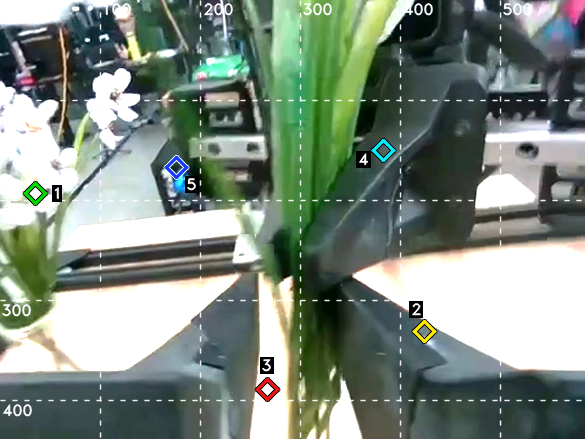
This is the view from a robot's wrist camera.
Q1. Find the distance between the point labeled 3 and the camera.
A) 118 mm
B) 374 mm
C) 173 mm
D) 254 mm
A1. B

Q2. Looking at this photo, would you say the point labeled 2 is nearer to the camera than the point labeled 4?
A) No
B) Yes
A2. B

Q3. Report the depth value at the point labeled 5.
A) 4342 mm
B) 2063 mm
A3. B

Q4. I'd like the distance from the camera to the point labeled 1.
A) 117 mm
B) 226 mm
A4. B

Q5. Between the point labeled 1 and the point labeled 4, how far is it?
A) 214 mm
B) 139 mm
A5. A

